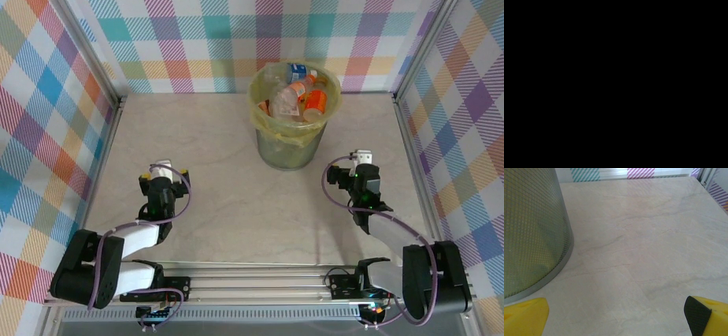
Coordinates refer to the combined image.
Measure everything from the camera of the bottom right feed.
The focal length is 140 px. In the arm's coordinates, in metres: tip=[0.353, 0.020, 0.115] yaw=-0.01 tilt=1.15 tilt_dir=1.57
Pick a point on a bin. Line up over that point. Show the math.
Bin: pixel (532, 231)
Where the gripper would land: (618, 333)
Offset right in the image ≈ -0.094 m
Offset up in the image ≈ 0.085 m
Image right, in the arm's axes = (cos(yaw), sin(yaw)) = (cos(-0.01), sin(-0.01)) = (1.000, -0.010)
Image up, in the arm's axes = (-sin(yaw), cos(yaw)) = (0.010, 1.000)
Move = offset right · image right + offset up · image up = -0.094 · (1.000, -0.010) + 0.085 · (0.010, 1.000) = (-0.093, 0.086) m
Goal = tip + move = (0.353, 0.020) + (-0.093, 0.086) = (0.260, 0.106) m
Distance to move = √((-0.093)² + 0.086²) = 0.127 m
Lined up already (within 0.02 m)? 0.127 ≥ 0.02, so no
